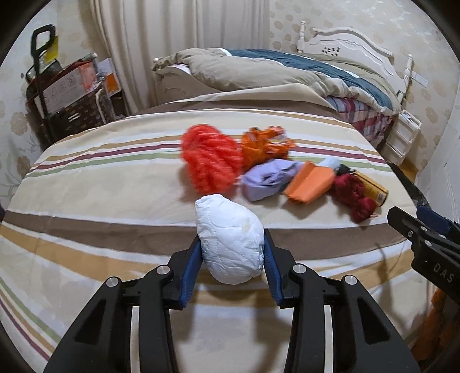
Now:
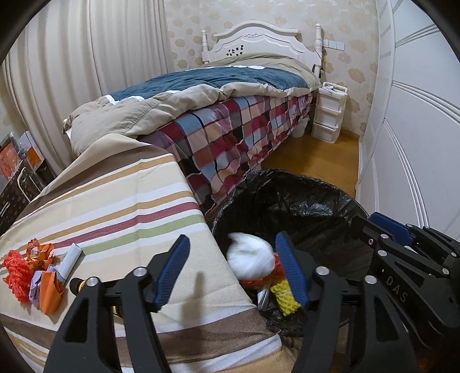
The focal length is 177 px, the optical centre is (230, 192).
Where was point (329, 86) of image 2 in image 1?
[407, 115]
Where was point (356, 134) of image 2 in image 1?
[416, 168]
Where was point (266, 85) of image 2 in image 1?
[373, 98]
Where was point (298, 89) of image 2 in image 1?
[388, 109]
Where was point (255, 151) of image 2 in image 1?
hidden
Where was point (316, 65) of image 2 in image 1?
[401, 92]
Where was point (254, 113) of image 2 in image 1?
[360, 117]
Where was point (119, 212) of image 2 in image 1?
[344, 146]
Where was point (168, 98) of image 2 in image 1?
[324, 79]
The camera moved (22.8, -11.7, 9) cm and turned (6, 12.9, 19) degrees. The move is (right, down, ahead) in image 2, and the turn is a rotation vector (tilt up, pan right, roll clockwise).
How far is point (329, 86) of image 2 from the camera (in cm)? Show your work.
Same point in image 1: (407, 115)
Lens distortion: too large to triangulate
Depth by eye: about 130.6 cm
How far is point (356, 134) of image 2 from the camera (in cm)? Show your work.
Same point in image 1: (416, 168)
Lens distortion: too large to triangulate
Depth by eye: about 153.3 cm
